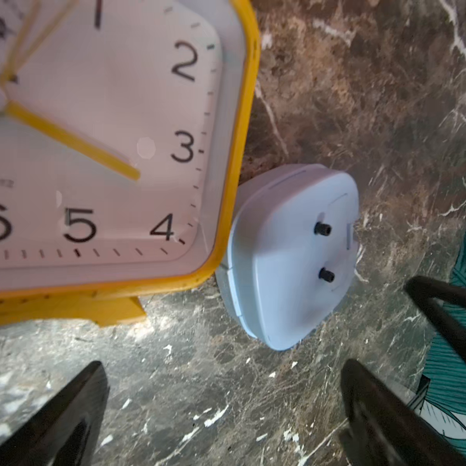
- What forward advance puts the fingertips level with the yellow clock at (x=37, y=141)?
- 1.1 cm.
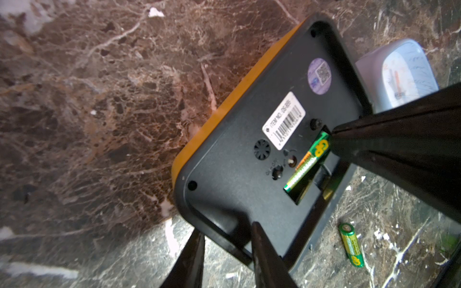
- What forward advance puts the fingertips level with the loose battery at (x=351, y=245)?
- 4.5 cm.
